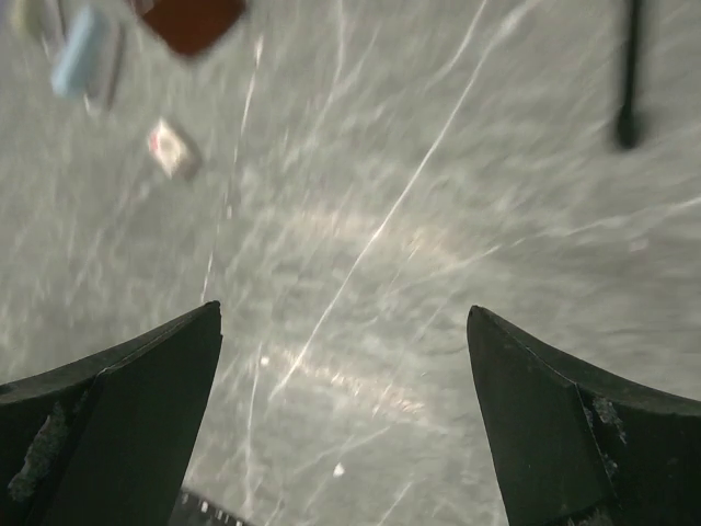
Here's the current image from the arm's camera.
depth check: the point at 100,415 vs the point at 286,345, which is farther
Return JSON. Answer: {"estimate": "point at 286,345"}
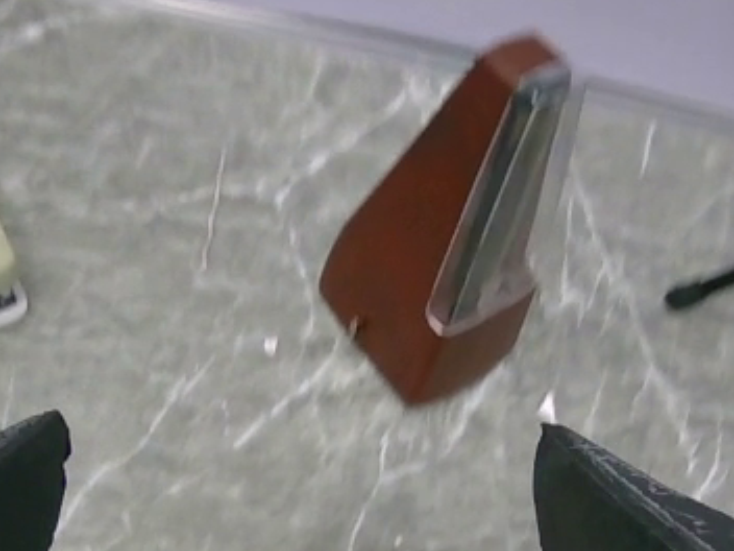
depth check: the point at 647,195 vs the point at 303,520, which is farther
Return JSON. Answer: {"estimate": "point at 647,195"}
